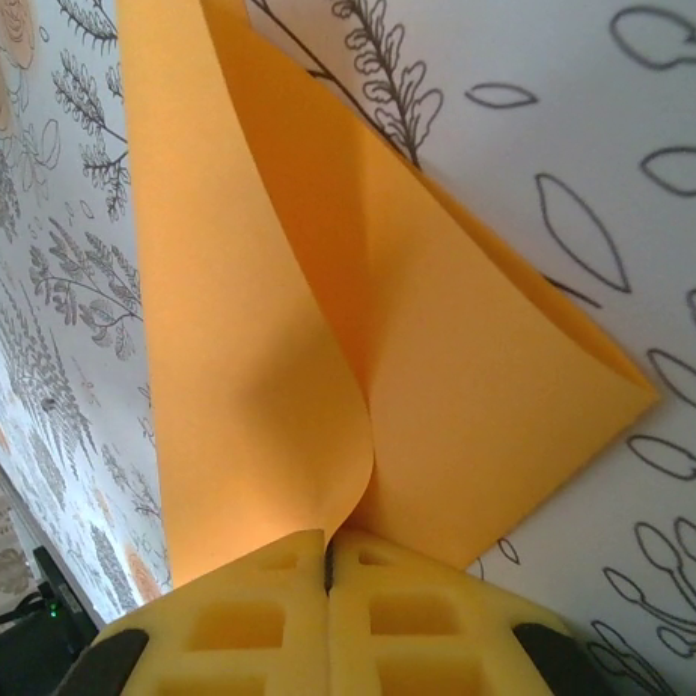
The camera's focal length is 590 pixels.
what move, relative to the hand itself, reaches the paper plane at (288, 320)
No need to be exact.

1 centimetre left, 4 centimetres up, 0 centimetres forward

